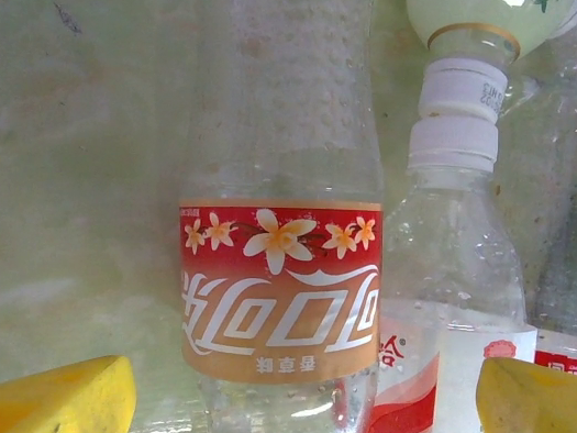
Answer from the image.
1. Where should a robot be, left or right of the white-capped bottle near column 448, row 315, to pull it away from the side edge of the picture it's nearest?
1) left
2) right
1)
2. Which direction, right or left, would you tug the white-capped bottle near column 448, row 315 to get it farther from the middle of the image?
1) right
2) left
1)
